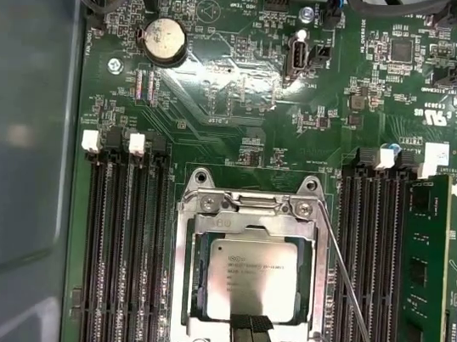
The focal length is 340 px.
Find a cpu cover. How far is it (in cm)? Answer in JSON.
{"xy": [251, 205], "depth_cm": 16.3}
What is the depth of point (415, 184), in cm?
16.1
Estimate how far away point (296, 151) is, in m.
0.171
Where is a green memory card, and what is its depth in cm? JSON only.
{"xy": [425, 267], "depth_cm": 15.0}
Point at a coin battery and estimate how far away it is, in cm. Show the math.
Location: (163, 42)
Opposite edges: (149, 58), (183, 27)
Apparent size = √((183 − 149)² + (58 − 27)²) = 46 px
True size ≈ 2.2 cm
Distance = focal length × true size ÷ apparent size = 340 × 2.2 ÷ 46 = 16.3 cm
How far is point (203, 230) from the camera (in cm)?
16.0
